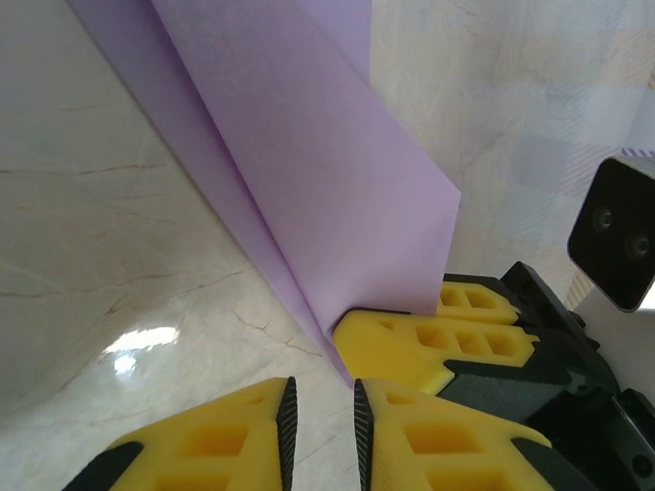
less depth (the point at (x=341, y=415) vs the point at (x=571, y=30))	point at (x=341, y=415)
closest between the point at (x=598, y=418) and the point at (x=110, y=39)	point at (x=110, y=39)
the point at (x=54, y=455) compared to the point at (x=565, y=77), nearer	point at (x=54, y=455)
